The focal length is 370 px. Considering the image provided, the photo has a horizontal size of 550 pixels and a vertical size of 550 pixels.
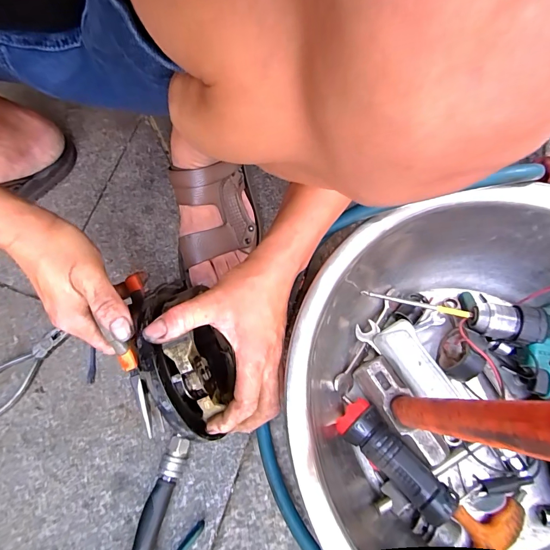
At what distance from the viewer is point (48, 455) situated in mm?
412

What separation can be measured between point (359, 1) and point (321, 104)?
3.2 cm

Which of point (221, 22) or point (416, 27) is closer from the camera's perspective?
point (416, 27)

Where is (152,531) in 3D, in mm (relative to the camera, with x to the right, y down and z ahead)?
(-121, 254, 364)

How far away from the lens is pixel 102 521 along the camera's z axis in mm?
390

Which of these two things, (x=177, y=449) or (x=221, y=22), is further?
(x=177, y=449)

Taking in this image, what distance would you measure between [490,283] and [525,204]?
0.128 metres

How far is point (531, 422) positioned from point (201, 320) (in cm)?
22.2

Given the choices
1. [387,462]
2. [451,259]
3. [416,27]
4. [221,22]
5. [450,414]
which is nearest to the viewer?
[416,27]

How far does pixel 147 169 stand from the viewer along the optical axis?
1.704 ft

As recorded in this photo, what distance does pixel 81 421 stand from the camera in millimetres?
423

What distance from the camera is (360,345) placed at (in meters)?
0.452

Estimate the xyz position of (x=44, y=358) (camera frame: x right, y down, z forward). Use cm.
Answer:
(-27.7, 10.0, 44.3)

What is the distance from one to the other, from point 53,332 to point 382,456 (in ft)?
1.325

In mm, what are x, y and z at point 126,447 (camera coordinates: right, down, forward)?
(-167, 194, 414)

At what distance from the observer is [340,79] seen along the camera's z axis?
95 millimetres

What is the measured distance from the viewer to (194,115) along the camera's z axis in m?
0.157

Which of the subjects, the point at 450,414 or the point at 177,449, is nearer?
the point at 450,414

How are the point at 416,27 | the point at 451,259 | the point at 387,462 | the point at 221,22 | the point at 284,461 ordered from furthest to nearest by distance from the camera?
the point at 451,259, the point at 284,461, the point at 387,462, the point at 221,22, the point at 416,27

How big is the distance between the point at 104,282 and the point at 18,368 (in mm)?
248

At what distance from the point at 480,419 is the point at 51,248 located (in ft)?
1.083

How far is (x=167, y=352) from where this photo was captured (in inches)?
11.87

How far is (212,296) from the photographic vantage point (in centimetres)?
30.0
